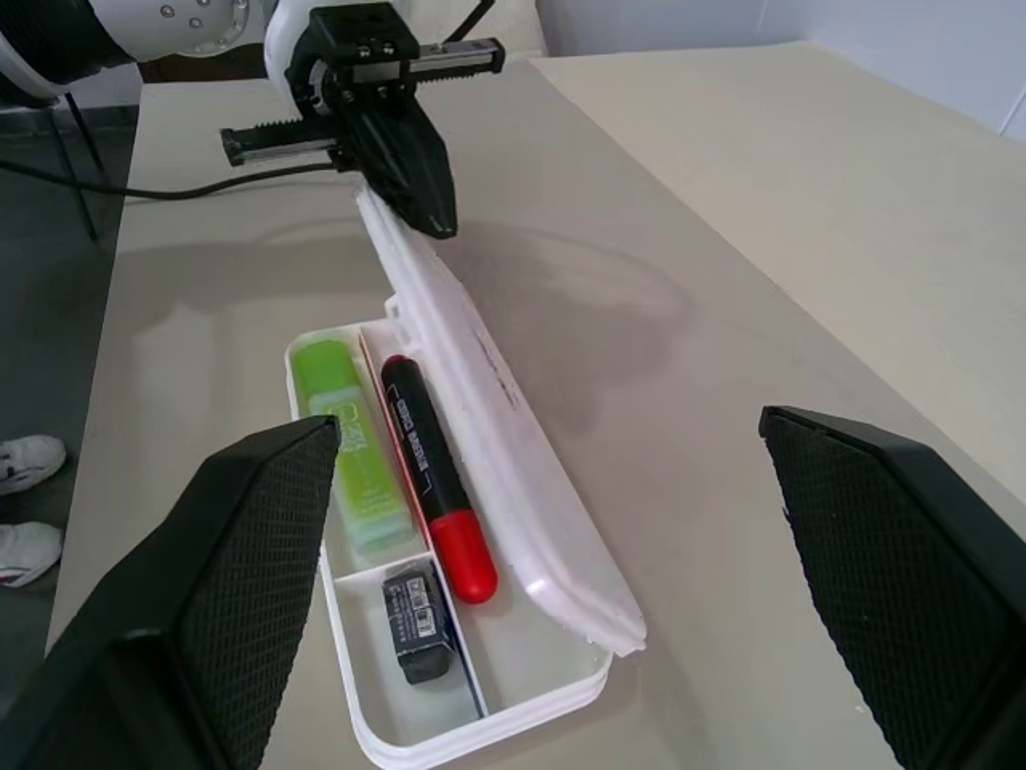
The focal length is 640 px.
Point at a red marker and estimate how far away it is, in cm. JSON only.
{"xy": [457, 536], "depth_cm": 23.8}
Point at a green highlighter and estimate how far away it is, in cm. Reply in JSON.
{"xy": [375, 514], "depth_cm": 24.7}
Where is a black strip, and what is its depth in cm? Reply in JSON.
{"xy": [61, 40], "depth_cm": 28.8}
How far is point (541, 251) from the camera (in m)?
0.413
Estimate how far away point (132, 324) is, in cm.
33.5
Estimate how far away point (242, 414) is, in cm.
29.4
